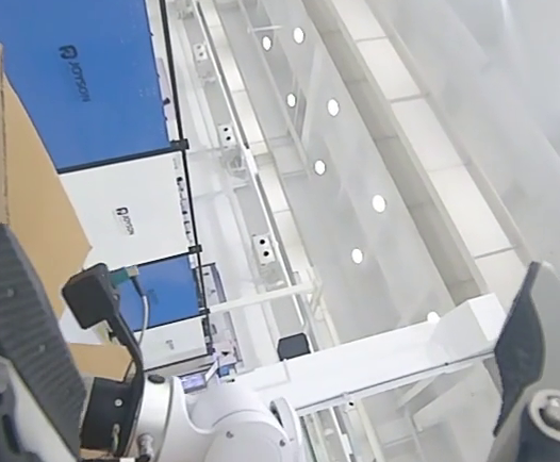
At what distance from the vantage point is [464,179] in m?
5.244

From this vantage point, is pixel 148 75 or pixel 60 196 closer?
pixel 60 196

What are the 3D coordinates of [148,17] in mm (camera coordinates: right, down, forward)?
(-648, -1055, 2495)

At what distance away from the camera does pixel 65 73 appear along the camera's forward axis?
2619mm

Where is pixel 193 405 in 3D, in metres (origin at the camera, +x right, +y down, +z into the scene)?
(-0.074, 0.150, 0.433)

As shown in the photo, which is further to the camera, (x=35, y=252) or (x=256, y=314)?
(x=256, y=314)

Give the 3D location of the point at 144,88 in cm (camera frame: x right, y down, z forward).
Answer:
(-75.7, -79.7, 283.7)

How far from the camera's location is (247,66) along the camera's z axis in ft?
25.287

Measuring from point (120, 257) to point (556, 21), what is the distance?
159.34 inches

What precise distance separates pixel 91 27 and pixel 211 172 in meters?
4.619

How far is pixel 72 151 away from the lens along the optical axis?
121.16 inches

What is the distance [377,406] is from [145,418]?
6.710 metres

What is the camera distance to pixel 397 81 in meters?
5.658

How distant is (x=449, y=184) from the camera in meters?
5.215

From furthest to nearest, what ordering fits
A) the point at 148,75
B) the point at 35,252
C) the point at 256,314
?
the point at 256,314 → the point at 148,75 → the point at 35,252

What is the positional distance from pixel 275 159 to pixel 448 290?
3.172 metres

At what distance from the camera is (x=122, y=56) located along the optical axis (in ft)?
8.634

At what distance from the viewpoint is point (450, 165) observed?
17.395 ft

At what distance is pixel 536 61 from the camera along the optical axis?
14.535ft

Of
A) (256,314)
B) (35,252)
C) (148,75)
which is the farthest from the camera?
(256,314)

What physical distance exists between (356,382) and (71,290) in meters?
5.351

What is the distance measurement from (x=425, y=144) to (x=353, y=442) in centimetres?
391.3
